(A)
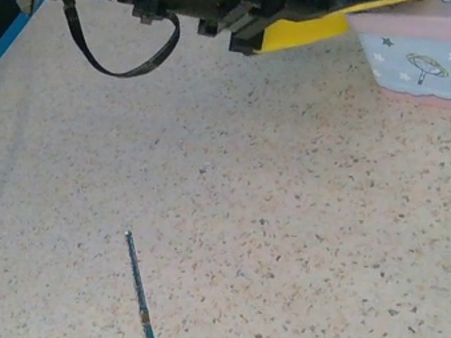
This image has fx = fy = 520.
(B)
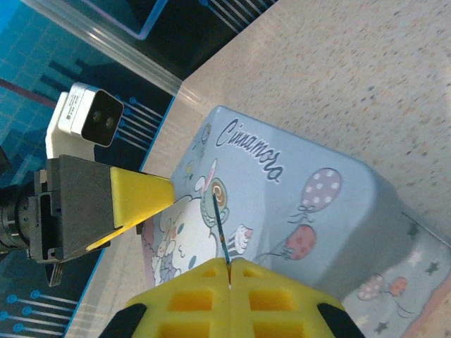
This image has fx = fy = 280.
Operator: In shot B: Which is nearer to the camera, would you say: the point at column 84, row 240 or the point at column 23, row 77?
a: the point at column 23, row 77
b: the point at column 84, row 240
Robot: b: the point at column 84, row 240
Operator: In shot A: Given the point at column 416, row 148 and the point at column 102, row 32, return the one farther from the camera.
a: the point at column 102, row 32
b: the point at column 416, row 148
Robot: a: the point at column 102, row 32
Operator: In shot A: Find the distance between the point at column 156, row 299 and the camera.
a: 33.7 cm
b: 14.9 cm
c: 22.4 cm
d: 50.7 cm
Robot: a: 33.7 cm
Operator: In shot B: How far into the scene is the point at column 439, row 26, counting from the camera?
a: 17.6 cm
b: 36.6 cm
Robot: a: 17.6 cm
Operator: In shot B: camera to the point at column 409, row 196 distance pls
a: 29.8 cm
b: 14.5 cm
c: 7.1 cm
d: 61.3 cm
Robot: b: 14.5 cm
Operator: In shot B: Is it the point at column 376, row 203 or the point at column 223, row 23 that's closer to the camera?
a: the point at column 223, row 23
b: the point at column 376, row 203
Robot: b: the point at column 376, row 203
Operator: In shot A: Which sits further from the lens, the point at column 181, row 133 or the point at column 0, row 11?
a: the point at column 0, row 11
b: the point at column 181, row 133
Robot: a: the point at column 0, row 11
